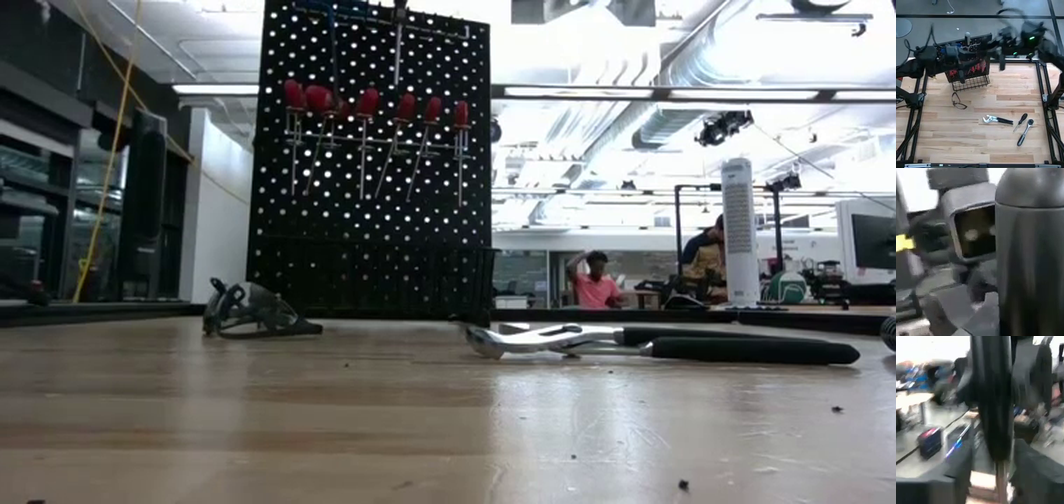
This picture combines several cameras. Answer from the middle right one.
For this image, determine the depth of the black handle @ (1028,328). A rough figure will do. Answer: I'd estimate 7 centimeters.
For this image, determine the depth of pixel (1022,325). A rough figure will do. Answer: I'd estimate 7 centimeters.
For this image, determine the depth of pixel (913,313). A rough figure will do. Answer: I'd estimate 21 centimeters.
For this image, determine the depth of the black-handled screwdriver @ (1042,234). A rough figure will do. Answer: I'd estimate 6 centimeters.
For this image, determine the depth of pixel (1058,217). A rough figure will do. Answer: I'd estimate 6 centimeters.
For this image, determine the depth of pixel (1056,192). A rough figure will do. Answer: I'd estimate 6 centimeters.
